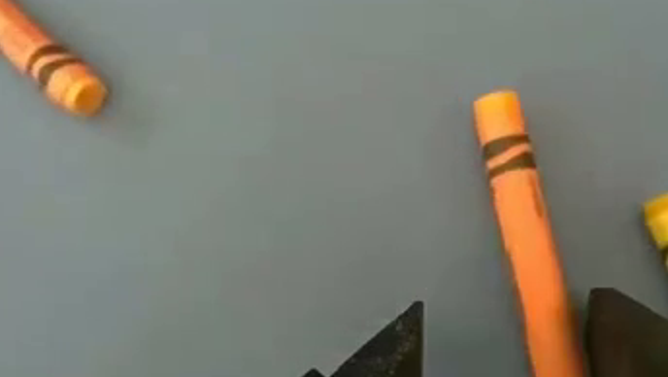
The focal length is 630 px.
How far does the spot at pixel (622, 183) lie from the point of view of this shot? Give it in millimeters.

around 107 mm

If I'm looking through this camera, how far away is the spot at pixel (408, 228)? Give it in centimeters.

around 11.5 cm

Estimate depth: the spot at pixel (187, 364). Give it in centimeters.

around 11.9 cm

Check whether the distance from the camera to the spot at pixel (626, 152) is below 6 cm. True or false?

false

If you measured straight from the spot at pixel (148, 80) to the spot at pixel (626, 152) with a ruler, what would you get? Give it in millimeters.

around 94 mm

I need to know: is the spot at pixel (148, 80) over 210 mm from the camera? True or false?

false

